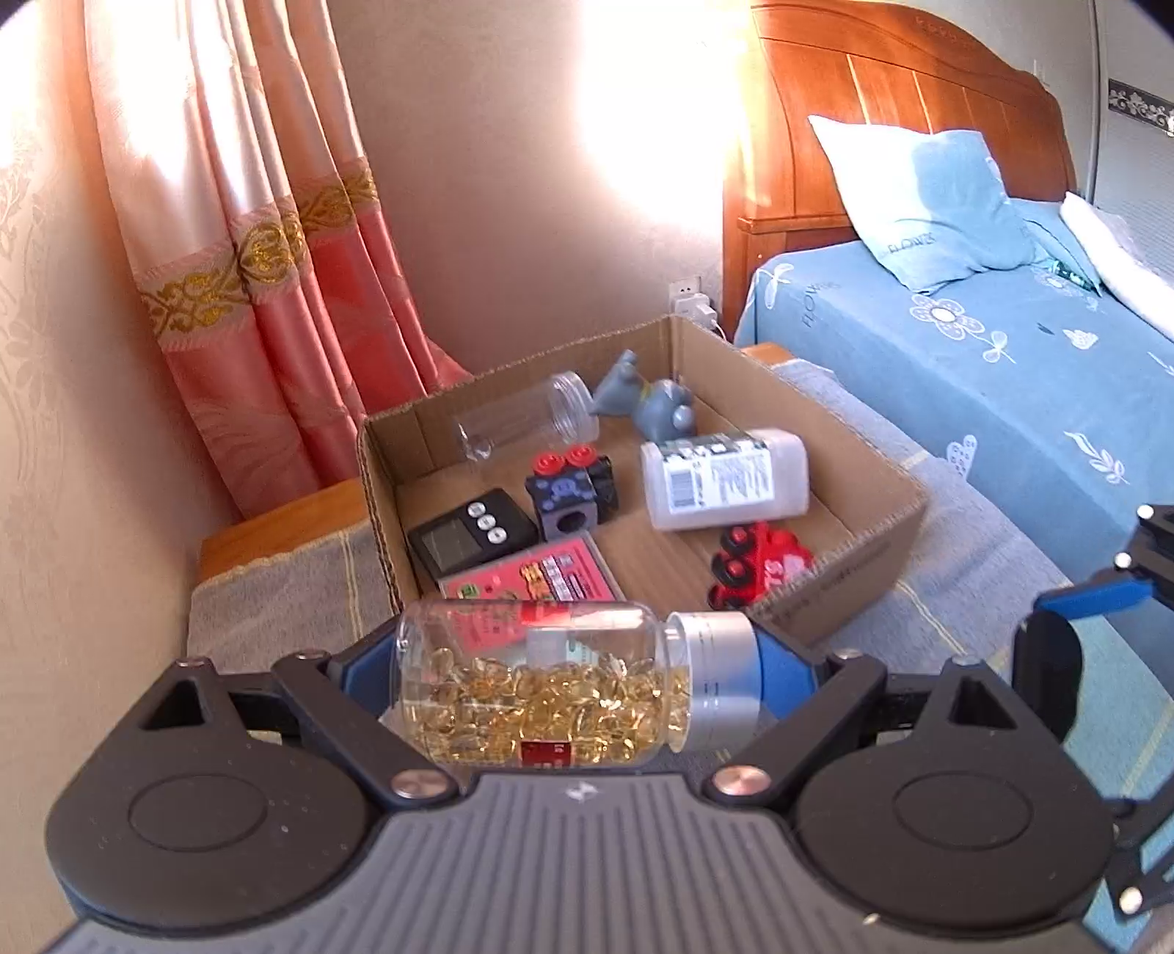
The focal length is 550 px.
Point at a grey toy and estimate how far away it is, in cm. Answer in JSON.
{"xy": [662, 405], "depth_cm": 34.0}
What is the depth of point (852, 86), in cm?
83.5
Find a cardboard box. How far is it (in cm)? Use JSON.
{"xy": [434, 468], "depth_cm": 38.3}
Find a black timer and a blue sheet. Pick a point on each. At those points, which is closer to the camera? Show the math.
Black timer: at (486, 528), depth ~ 32.2 cm
Blue sheet: at (1025, 379), depth ~ 61.2 cm
Compare the depths: 32.2 < 61.2
Closer to the camera: black timer
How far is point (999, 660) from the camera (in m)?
0.233
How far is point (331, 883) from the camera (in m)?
0.042
